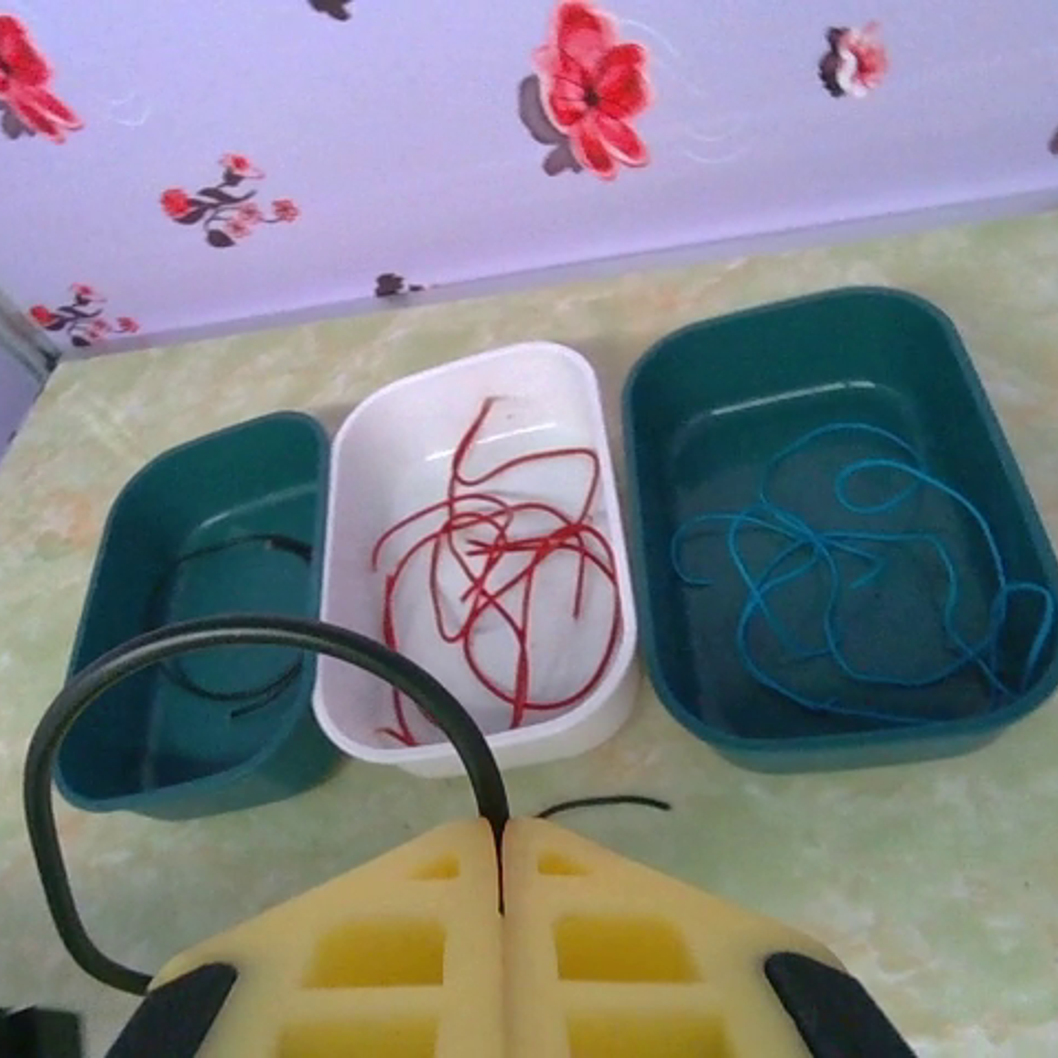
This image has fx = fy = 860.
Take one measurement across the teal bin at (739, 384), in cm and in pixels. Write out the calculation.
True size ≈ 16.4 cm
Opposite edges: (636, 581), (1025, 491)
Size in pixels = √((1025 − 636)² + (581 − 491)²) = 399 px
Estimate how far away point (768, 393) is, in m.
0.495
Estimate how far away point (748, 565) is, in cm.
44.7
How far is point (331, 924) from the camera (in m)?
0.070
